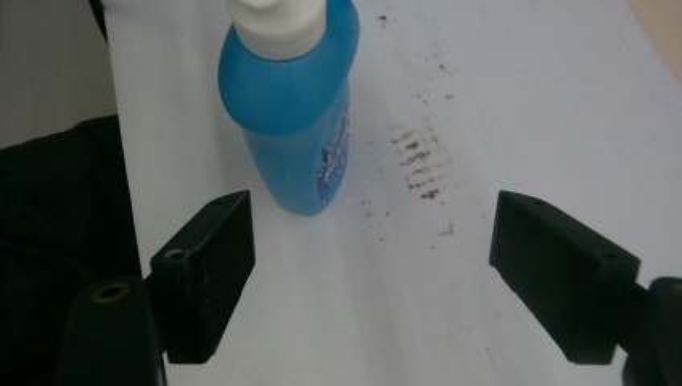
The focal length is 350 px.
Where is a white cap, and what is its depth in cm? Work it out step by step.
Pixel: (280, 26)
Endpoints: (237, 30), (324, 30)
Size in the image = 324 - 237 = 87 px
True size ≈ 2.9 cm
Distance from the camera = focal length × true size / size in the image = 350 × 2.9 / 87 = 11.7 cm
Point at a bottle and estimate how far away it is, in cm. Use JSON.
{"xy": [290, 47], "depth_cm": 11.8}
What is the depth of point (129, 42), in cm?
32.8
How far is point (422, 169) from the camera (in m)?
0.298
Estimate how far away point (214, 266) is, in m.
0.076
